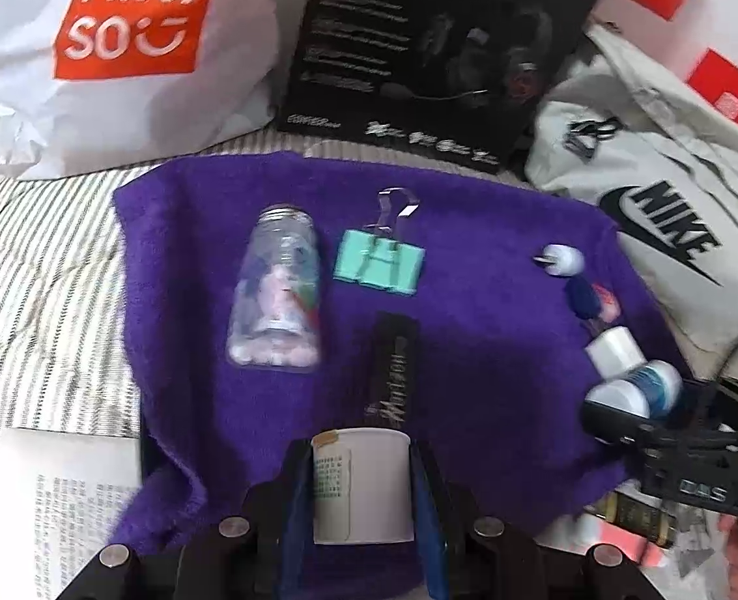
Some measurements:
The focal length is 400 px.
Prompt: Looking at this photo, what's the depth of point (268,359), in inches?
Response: 6.4 in

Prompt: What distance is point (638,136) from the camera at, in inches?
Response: 11.5 in

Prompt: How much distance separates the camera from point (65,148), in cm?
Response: 19.3 cm

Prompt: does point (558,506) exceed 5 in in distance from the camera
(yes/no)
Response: yes

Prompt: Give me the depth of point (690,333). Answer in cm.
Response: 31.1 cm

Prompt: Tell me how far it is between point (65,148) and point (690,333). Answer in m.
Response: 0.552 m

